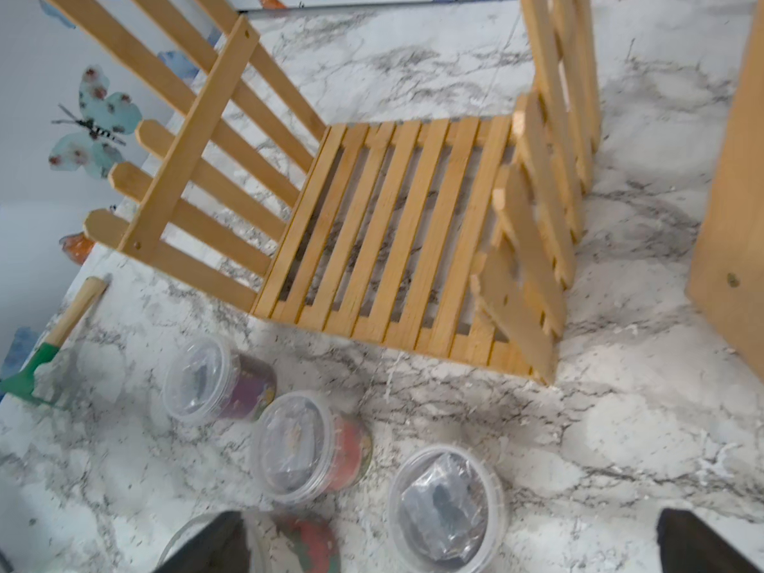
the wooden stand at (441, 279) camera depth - 36.6 centimeters
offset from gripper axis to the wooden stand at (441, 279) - left: 0.3 centimeters / down: 6.5 centimeters
